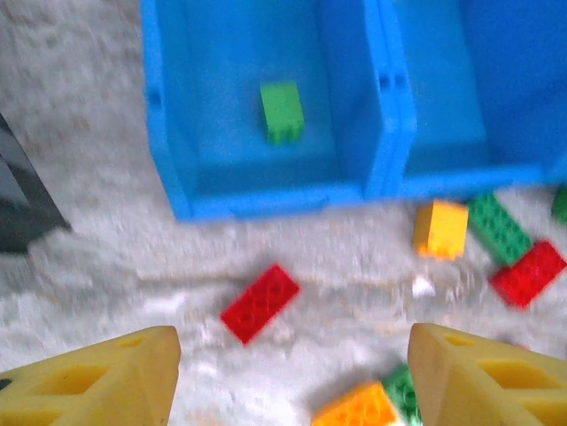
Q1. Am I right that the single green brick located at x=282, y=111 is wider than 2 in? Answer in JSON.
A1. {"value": false}

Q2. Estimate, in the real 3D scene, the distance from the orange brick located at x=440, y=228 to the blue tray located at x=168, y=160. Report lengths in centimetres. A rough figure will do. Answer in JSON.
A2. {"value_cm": 22}

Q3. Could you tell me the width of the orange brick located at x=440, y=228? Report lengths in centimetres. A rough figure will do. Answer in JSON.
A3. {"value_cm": 4}

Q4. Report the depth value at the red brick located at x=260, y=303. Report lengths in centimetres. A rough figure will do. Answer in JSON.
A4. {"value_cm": 28}

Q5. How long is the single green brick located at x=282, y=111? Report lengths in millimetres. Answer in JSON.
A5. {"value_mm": 50}

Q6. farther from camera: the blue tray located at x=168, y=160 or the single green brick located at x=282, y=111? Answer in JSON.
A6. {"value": "single green brick"}

